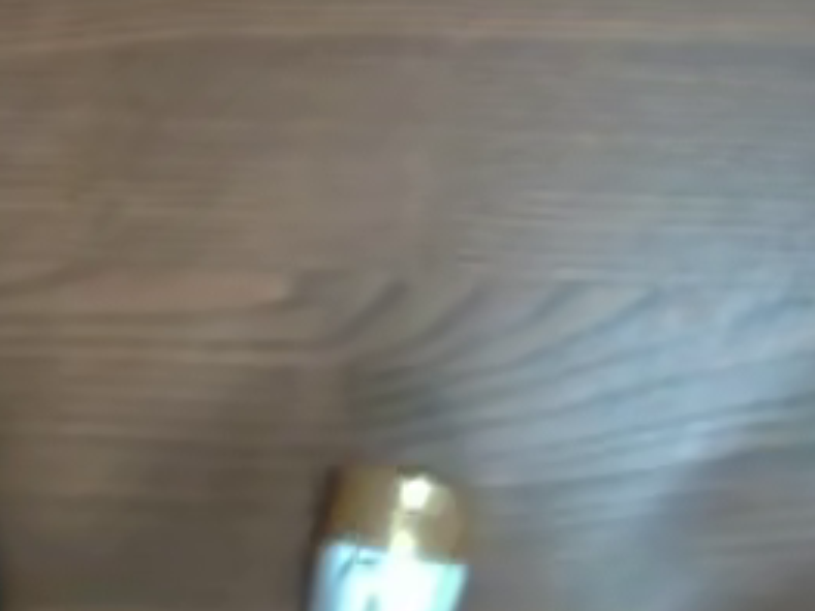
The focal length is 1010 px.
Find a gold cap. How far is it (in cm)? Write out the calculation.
Position in the image: (398, 507)
Edges: (333, 499), (465, 522)
Apparent size = sqrt((465 - 333)^2 + (522 - 499)^2) = 134 px
Actual size ≈ 4.2 cm
Distance from the camera = focal length * actual size / apparent size = 1010 * 4.2 / 134 = 31.7 cm
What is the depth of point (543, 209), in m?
0.362
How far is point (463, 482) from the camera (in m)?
0.358
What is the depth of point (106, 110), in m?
0.366
